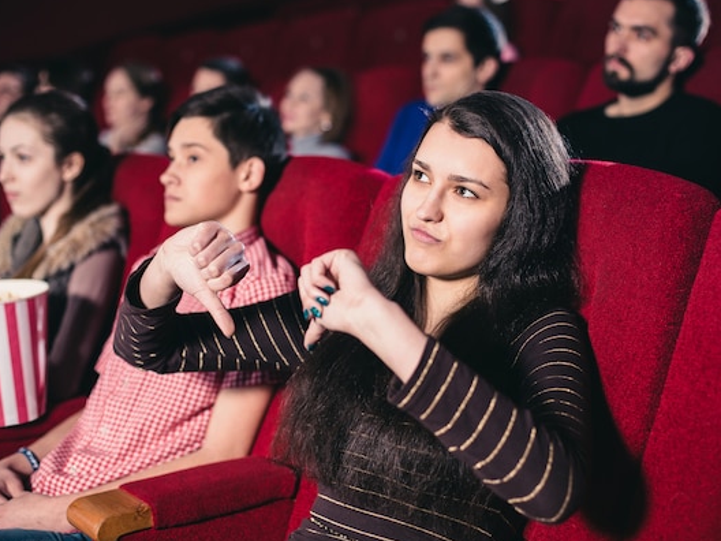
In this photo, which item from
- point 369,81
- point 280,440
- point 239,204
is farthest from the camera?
point 369,81

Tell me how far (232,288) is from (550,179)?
0.41 metres

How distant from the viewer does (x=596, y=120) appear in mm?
1515

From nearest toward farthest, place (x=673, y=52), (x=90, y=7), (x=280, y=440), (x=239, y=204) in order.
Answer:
(x=280, y=440) → (x=239, y=204) → (x=673, y=52) → (x=90, y=7)

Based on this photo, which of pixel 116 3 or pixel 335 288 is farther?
pixel 116 3

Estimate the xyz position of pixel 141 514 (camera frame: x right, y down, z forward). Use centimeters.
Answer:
(-21, 23, 77)

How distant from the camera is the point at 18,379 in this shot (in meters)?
1.01

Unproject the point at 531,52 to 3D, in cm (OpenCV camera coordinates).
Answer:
(46, -58, 213)

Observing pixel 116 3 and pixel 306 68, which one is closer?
pixel 306 68

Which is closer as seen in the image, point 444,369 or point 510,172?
point 444,369

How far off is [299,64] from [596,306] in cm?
206

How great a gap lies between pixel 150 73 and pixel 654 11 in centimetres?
137

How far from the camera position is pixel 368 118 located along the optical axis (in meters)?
2.03

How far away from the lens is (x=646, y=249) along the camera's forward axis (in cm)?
68

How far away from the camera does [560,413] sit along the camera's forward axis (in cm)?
60

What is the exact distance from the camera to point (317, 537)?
75cm

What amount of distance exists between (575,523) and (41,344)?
0.69m

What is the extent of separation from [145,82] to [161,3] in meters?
1.40

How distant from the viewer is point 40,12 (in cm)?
334

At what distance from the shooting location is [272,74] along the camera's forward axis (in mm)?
2698

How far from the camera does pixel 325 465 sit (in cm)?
75

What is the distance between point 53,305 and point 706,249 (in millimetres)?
911

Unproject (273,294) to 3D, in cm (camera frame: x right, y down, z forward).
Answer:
(-10, 3, 93)
